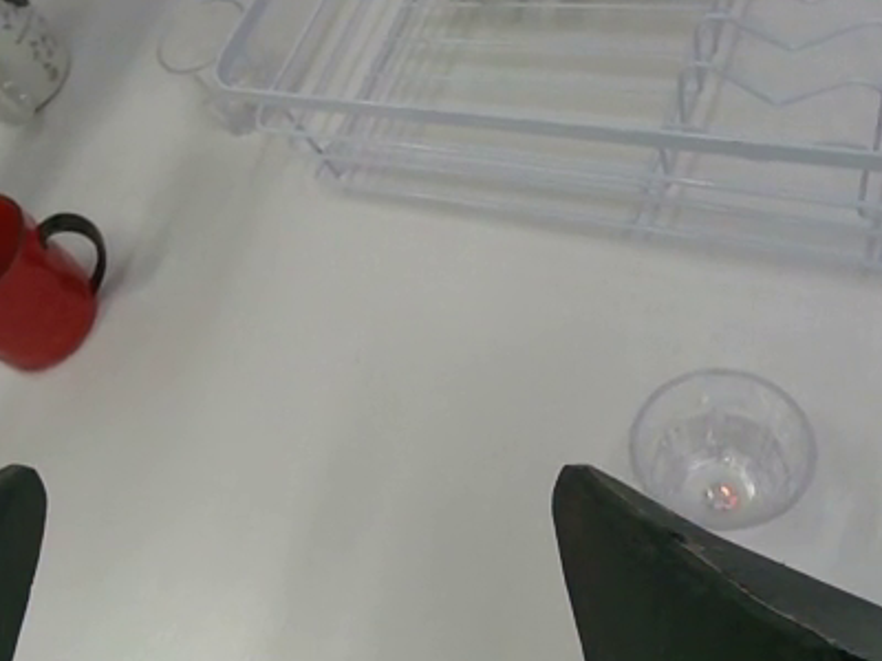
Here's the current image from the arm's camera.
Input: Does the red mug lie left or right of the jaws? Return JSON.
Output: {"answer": "left"}
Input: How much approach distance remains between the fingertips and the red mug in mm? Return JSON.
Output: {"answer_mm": 285}
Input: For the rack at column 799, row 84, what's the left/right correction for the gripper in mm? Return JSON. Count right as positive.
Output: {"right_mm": 258}
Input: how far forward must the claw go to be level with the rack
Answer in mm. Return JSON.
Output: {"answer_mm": 320}
